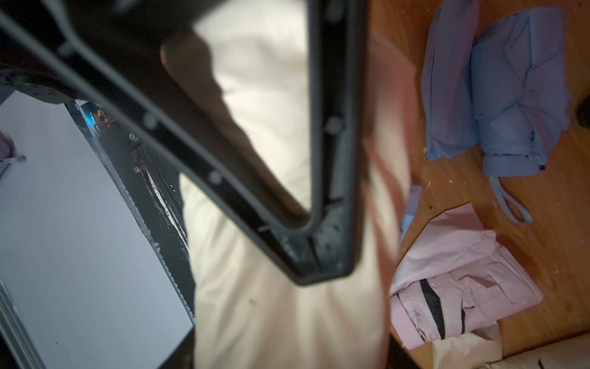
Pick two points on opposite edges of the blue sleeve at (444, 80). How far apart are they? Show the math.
True span ~ 5.4 cm
Edges: (421, 80), (469, 80)
Span in pixels = 469 - 421 = 48 px
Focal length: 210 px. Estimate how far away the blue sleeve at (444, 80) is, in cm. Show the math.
Depth = focal length * true span / span in pixels = 210 * 5.4 / 48 = 23.6 cm
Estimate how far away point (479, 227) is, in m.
0.258
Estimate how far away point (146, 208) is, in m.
0.352
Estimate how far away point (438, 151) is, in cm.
26.3
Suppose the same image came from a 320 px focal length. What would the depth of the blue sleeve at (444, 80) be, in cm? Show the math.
Depth = focal length * true span / span in pixels = 320 * 5.4 / 48 = 36.0 cm
